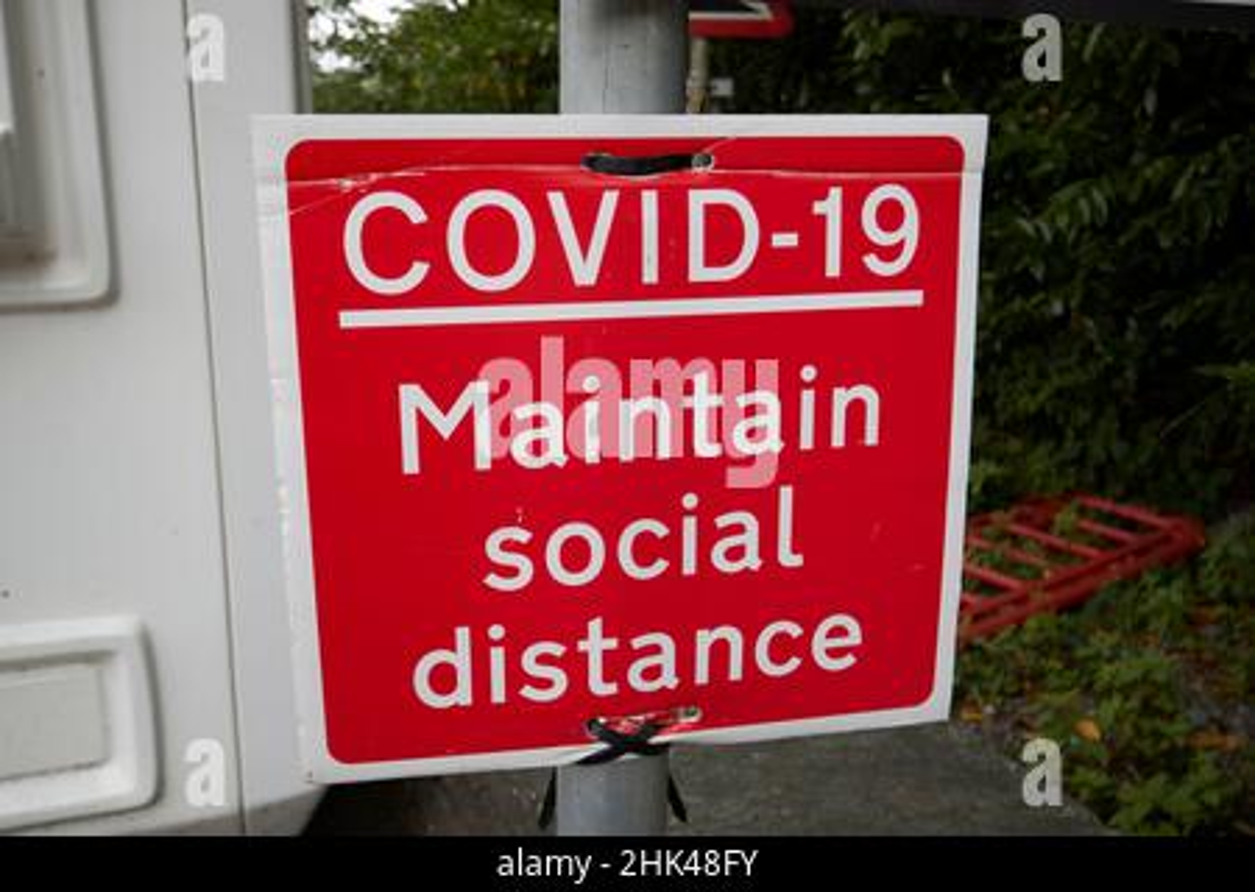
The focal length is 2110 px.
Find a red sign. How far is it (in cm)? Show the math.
Pixel: (620, 425)
Edge pixels: (285, 503), (971, 335)
Size in the image = sqrt((971 - 285)**2 + (503 - 335)**2) = 706 px
Physical size ~ 52.3 cm
Depth = focal length * physical size / size in the image = 2110 * 52.3 / 706 = 156.3 cm
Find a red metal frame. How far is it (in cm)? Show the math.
Pixel: (1061, 556)
Edge pixels: (963, 583), (1197, 522)
Size in the image = sqrt((1197 - 963)**2 + (583 - 522)**2) = 242 px
Physical size ~ 51.5 cm
Depth = focal length * physical size / size in the image = 2110 * 51.5 / 242 = 449.0 cm
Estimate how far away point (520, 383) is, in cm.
152.7
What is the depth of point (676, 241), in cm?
153.4
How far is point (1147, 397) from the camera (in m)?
4.599
